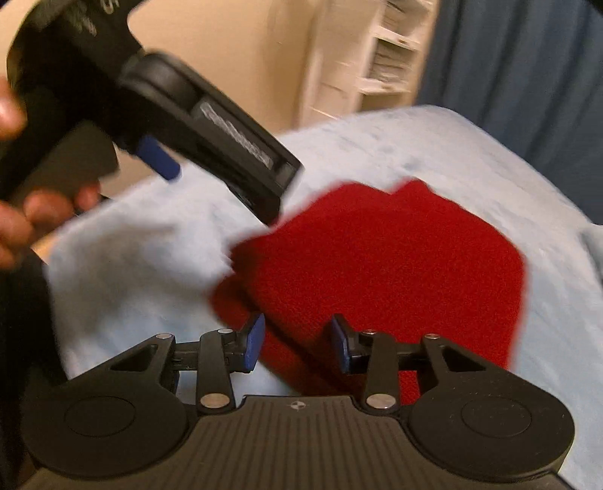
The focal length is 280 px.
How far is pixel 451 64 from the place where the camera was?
95.6 cm

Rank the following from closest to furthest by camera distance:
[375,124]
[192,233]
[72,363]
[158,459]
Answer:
1. [158,459]
2. [72,363]
3. [192,233]
4. [375,124]

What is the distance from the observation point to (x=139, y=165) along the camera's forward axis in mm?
742

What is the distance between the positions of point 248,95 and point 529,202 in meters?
1.002

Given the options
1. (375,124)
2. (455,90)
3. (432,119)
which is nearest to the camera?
(375,124)

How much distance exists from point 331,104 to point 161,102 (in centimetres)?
109.1

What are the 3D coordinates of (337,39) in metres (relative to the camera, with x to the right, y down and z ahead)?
(0.140, -0.799, 0.825)

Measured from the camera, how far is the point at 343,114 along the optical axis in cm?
101.0

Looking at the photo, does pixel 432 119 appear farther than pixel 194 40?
Yes

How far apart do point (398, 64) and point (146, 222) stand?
1273 mm

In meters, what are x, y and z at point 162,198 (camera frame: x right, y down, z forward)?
(-0.180, -0.071, 0.335)

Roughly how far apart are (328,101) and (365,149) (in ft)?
2.051

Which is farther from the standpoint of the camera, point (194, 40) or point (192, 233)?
point (194, 40)

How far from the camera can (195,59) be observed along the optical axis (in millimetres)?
648

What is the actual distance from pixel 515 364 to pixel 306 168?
1.415ft

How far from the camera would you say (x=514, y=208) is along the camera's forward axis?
0.567 metres

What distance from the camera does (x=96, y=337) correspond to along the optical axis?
0.196 metres

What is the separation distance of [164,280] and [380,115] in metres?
0.759

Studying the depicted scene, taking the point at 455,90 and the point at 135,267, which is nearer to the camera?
the point at 135,267

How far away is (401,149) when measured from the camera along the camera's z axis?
591mm

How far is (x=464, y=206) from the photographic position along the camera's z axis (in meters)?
0.488

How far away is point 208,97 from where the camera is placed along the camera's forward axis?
103 mm

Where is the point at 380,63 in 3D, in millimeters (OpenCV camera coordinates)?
(336, -790, 945)
